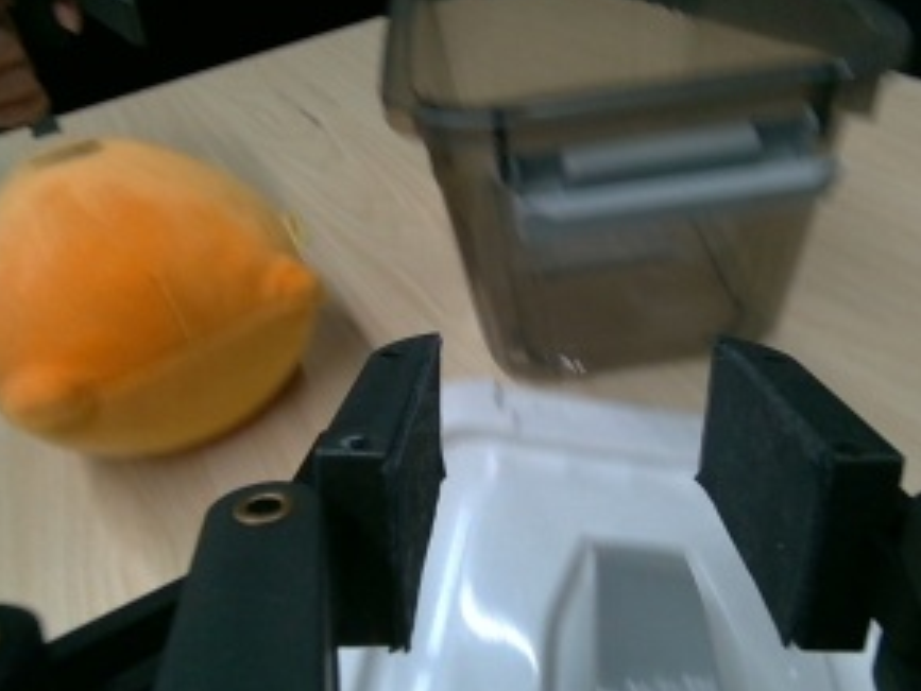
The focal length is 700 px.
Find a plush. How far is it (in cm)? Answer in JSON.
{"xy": [138, 294], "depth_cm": 23.2}
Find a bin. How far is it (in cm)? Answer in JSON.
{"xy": [623, 90], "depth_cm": 19.9}
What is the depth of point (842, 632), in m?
0.075
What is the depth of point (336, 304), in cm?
35.0
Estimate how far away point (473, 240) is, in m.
0.241
